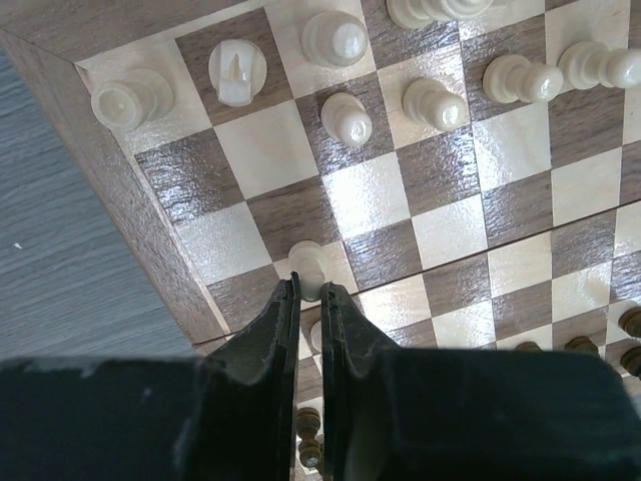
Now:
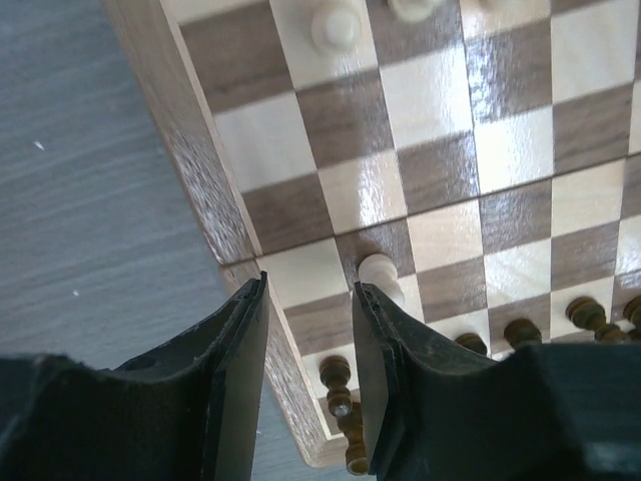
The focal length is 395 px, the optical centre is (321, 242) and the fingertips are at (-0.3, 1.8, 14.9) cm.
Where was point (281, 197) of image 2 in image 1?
[245, 286]
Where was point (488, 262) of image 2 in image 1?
[436, 322]
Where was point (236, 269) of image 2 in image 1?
[208, 345]
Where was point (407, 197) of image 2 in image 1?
[356, 278]
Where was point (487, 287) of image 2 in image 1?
[437, 342]
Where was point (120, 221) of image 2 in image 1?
[100, 303]
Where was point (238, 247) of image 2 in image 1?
[208, 328]
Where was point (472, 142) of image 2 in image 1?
[410, 229]
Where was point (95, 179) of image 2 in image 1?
[73, 270]
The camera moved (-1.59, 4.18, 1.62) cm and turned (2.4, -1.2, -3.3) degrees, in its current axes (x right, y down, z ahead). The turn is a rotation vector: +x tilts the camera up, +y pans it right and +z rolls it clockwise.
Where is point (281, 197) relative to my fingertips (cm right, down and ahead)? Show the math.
Same point in image 1: (245, 286)
Lens distortion: small
Corrected for the turn = (245, 286) rotated by (-2.4, 1.2, 3.3) degrees = (250, 298)
Disparity in y = 298 − 197 = 101 px
Pixels from centre = 298 − 242 = 56 px
Depth = (focal length × move down − pixels from centre × move ahead) ÷ disparity = (395 × 4.18 − 56 × 1.62) ÷ 101 = (1651.1 − 90.72) ÷ 101 = 1560.38 ÷ 101 = 15.4 cm
Right of the camera = (x − centre x) × depth ÷ focal length = (281 − 321) × 15.4 ÷ 395 = -1.6 cm
Down from the camera = (y − centre y) × depth ÷ focal length = (197 − 242) × 15.4 ÷ 395 = -1.8 cm
From the fingertips = (right, down, depth) − fingertips = (-1.6, -1.8, 15.4) − (-0.3, 1.8, 14.9) = (-1.3, -3.6, 0.5) cm
If I closed now, would that point be between the fingertips? no
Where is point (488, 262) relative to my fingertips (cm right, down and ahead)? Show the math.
Same point in image 1: (436, 322)
Lens distortion: small
Corrected for the turn = (436, 322) rotated by (-2.4, 1.2, 3.3) degrees = (441, 347)
Disparity in y = 347 − 262 = 85 px
Pixels from centre = 347 − 242 = 105 px
Depth = (focal length × move down − pixels from centre × move ahead) ÷ disparity = (395 × 4.18 − 105 × 1.62) ÷ 85 = (1651.1 − 170.1) ÷ 85 = 1481 ÷ 85 = 17.4 cm
Right of the camera = (x − centre x) × depth ÷ focal length = (488 − 321) × 17.4 ÷ 395 = 7.4 cm
Down from the camera = (y − centre y) × depth ÷ focal length = (262 − 242) × 17.4 ÷ 395 = 0.9 cm
From the fingertips = (right, down, depth) − fingertips = (7.4, 0.9, 17.4) − (-0.3, 1.8, 14.9) = (7.7, -0.9, 2.5) cm
If I closed now, would that point be between the fingertips? no
